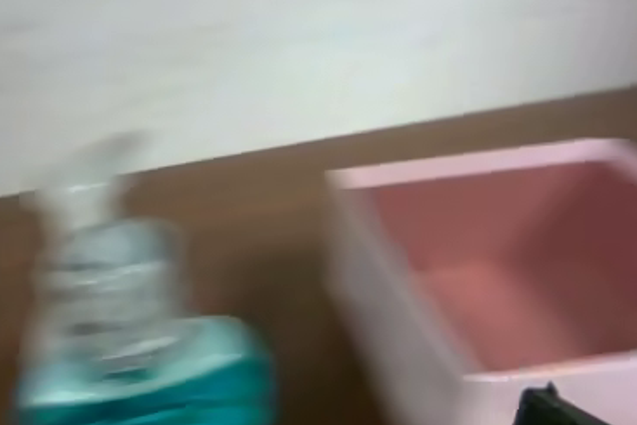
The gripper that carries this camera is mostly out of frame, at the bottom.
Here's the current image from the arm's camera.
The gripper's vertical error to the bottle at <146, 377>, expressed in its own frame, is 3.8 cm down.
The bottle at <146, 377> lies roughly 7.1 cm from the fingertips.
